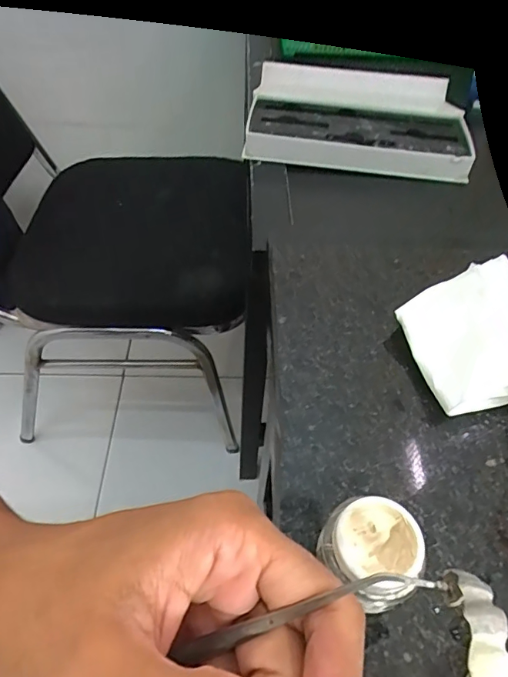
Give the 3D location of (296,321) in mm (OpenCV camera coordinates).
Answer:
(21, -8, 232)

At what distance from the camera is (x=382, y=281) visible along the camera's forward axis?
253mm

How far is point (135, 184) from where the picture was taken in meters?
0.84

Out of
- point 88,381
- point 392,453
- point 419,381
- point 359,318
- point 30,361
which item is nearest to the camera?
point 392,453

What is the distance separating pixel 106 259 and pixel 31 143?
0.31 meters

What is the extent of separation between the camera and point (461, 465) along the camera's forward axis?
0.19 m

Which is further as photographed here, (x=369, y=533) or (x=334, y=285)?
(x=334, y=285)

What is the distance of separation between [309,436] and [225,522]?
6.3cm

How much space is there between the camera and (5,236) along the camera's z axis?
0.97 m

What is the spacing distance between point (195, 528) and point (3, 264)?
108.2cm

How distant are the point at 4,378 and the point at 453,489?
1.16 m

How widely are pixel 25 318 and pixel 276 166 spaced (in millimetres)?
460

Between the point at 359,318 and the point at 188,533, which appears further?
the point at 359,318

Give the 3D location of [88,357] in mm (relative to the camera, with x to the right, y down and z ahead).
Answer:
(-269, 31, 765)

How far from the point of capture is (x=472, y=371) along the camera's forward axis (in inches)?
7.65

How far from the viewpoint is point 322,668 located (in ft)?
0.40

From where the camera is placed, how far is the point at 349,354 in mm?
221

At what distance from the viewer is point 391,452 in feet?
0.62

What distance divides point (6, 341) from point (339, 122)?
1.01 m

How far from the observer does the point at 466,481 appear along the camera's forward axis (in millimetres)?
184

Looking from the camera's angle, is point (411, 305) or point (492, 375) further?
point (411, 305)

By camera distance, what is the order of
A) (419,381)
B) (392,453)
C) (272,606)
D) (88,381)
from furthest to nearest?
(88,381) → (419,381) → (392,453) → (272,606)

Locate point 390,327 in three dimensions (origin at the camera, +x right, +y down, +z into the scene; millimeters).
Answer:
(67, -5, 231)
